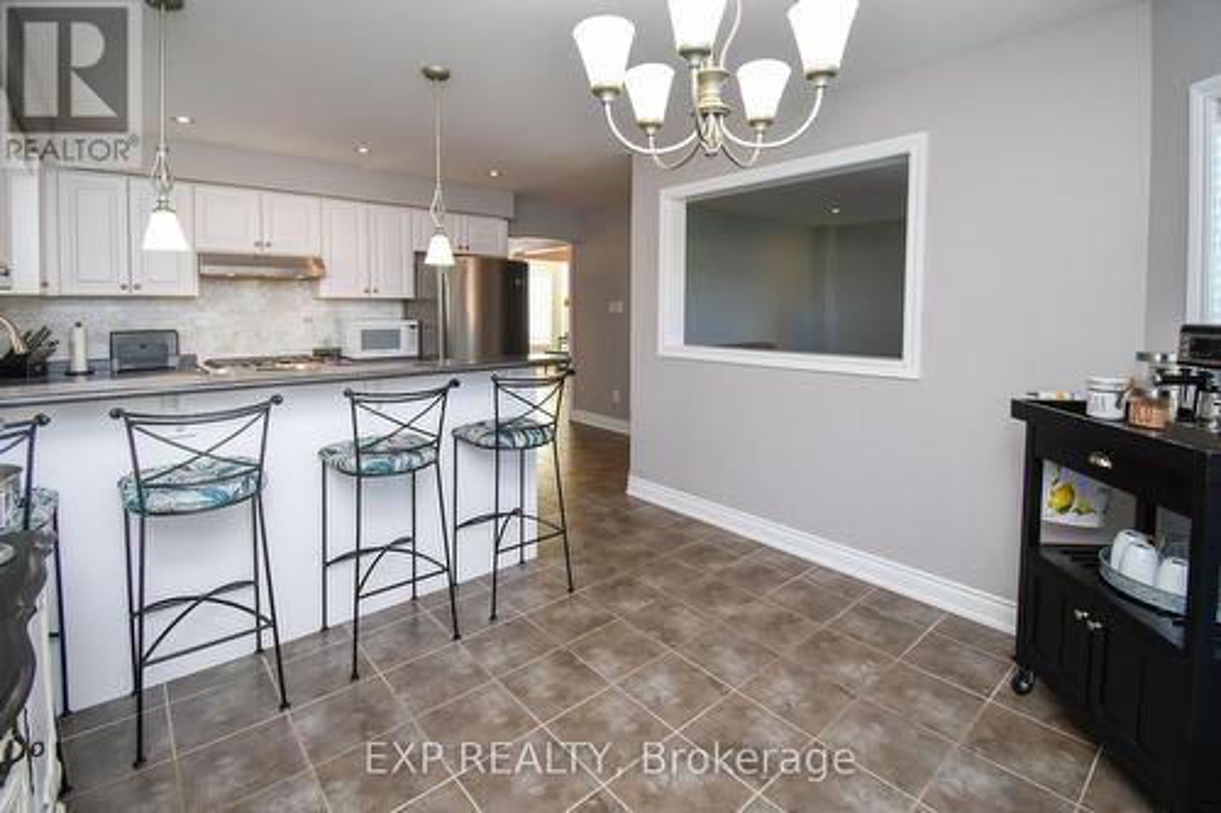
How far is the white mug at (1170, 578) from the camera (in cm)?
164.4
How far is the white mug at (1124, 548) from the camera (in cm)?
180.8
